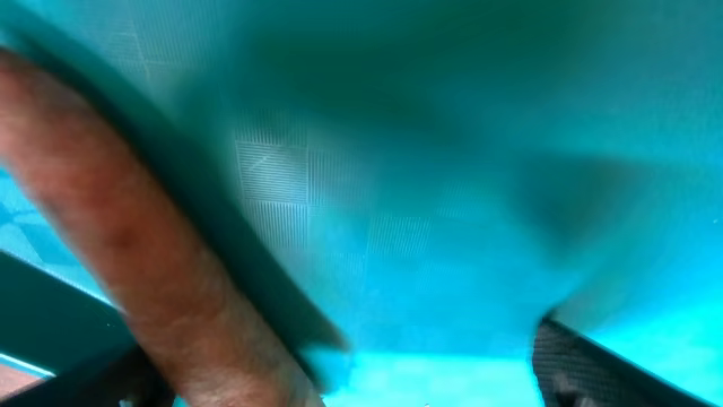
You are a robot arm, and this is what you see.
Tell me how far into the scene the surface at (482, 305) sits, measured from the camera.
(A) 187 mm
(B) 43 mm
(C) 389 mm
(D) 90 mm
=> D
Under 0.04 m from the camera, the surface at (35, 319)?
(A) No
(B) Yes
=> A
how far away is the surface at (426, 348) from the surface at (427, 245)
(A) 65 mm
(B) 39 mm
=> B
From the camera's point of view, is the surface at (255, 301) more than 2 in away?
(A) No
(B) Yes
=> B
